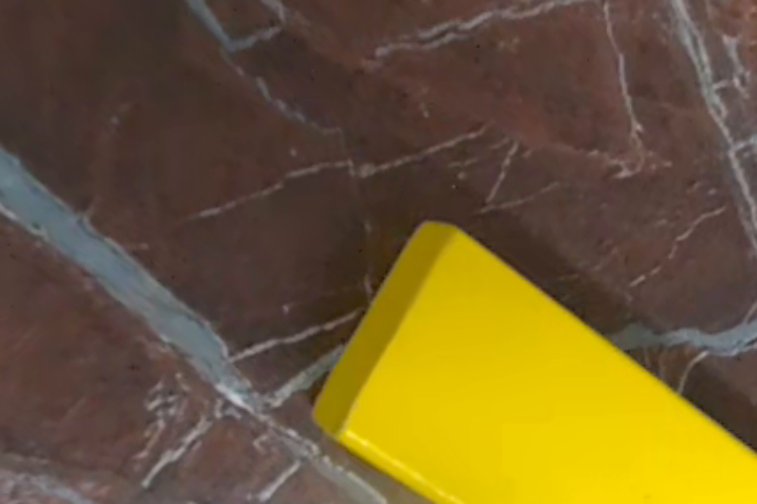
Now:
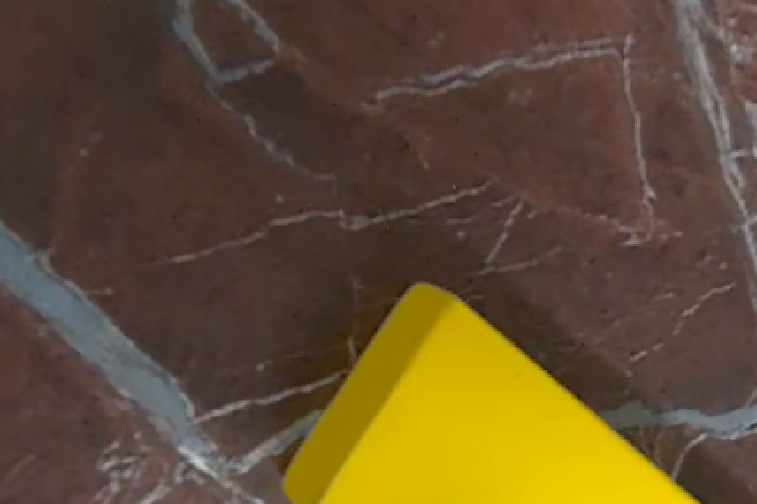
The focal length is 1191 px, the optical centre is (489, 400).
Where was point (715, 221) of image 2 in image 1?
[701, 150]
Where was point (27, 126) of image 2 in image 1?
[63, 101]
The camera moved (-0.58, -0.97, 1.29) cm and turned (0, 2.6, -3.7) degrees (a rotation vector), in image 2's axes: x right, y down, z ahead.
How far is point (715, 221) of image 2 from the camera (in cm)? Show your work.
In image 1: (701, 150)
Lens distortion: small, but non-square pixels can throw off triangulation
Depth ≈ 16.7 cm
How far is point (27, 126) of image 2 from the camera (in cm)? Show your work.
In image 1: (63, 101)
Lens distortion: small, but non-square pixels can throw off triangulation
Depth ≈ 13.1 cm
